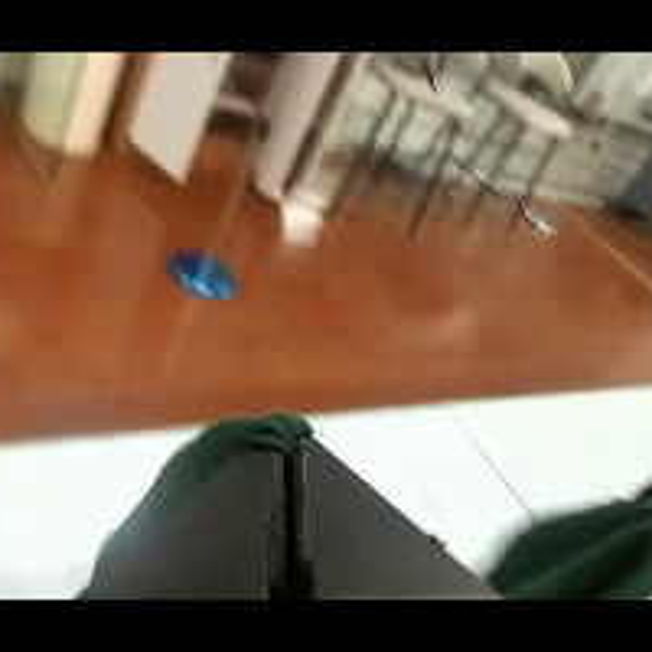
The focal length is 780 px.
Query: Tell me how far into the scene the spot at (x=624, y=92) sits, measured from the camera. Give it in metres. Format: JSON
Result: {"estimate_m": 3.454}
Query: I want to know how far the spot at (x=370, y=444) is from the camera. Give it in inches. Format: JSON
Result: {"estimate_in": 40.6}
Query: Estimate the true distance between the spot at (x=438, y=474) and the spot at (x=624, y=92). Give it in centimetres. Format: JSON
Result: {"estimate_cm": 292.0}
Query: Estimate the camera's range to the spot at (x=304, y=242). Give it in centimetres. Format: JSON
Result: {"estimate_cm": 229.5}
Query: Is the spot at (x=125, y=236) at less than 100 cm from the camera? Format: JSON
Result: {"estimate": false}
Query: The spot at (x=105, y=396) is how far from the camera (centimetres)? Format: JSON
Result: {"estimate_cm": 140.0}
